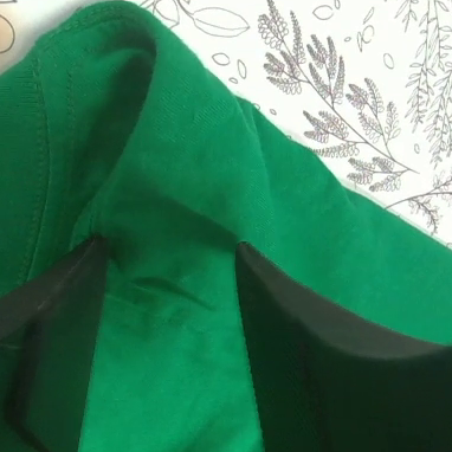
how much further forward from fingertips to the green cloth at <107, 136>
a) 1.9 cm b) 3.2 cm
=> a) 1.9 cm
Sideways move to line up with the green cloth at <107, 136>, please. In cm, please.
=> left 1.7 cm
